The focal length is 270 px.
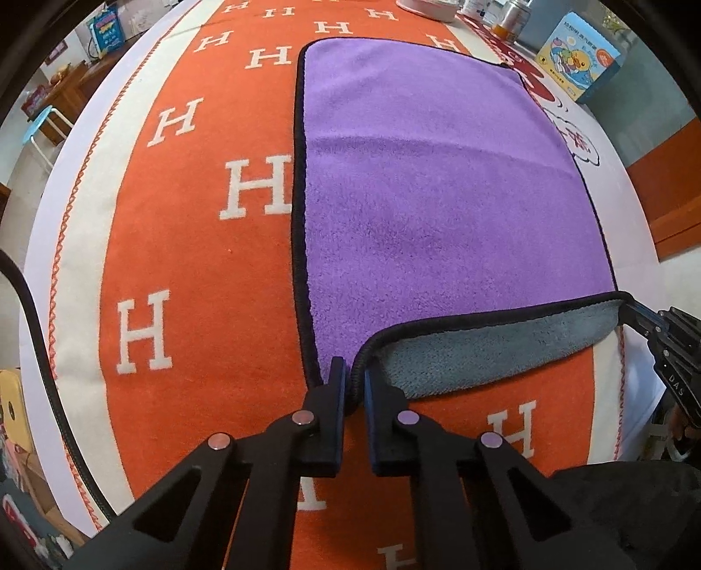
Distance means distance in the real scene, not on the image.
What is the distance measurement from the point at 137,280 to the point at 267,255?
9.0 centimetres

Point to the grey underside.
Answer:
[495,350]

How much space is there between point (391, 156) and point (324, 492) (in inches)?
8.27

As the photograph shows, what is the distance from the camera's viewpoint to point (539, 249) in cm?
16.2

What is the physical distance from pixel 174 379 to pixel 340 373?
0.099 meters

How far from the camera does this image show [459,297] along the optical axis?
146mm

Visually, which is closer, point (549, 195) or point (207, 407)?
point (207, 407)

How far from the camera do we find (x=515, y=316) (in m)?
0.133

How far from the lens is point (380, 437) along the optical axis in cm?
6.9

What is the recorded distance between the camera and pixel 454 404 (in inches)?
5.48

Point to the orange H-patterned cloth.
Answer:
(184, 245)

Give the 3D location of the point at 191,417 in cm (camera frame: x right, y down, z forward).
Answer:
(-8.8, 6.7, 12.1)

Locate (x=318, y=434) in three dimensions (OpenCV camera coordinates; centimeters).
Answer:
(-0.9, 3.9, 7.0)

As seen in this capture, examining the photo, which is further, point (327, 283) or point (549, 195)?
point (549, 195)

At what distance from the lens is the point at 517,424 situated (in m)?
0.141

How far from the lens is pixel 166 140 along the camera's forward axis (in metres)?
0.151

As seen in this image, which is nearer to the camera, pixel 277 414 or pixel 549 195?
pixel 277 414

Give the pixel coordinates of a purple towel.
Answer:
(438, 188)

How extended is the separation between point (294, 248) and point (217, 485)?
0.118 m

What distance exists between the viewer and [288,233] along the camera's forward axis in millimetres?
147
